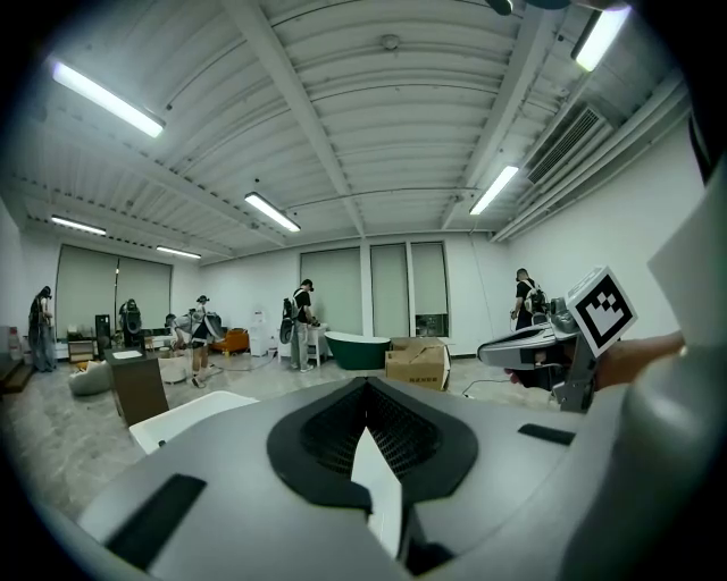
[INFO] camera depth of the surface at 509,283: 3.21 m
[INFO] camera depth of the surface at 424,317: 3.58 m
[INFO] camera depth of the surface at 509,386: 1.81 m
